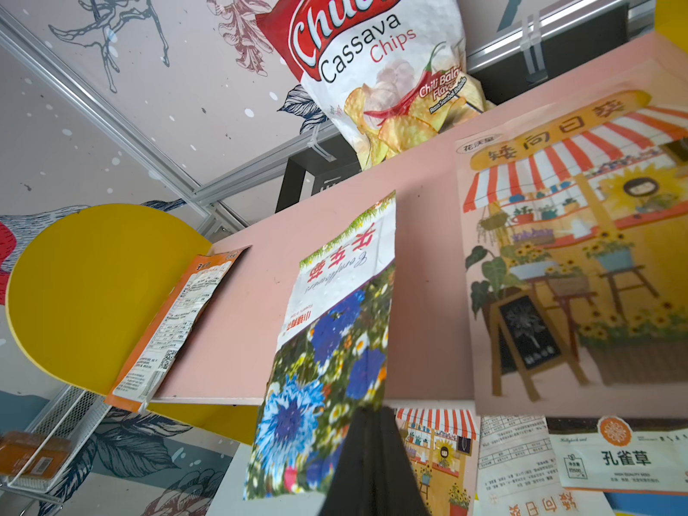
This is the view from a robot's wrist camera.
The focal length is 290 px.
From the viewpoint of this photo, the point at (179, 175) is 72.3 cm away.
Looking through the camera, the point at (532, 480) is about 26.9 cm away.
The distance between the lens and the point at (628, 302) is 9.1 cm.
The point at (360, 62) appears at a camera distance of 25.9 cm.
The distance separating the point at (179, 175) and the point at (360, 62) is roughly 61.4 cm.
The camera is separated from the point at (104, 129) by 64.6 cm.
Measured point to point, the point at (104, 129) and the point at (542, 164) are 80.6 cm apart.
Of the point at (25, 389) and the point at (542, 164), nearest the camera position is the point at (542, 164).
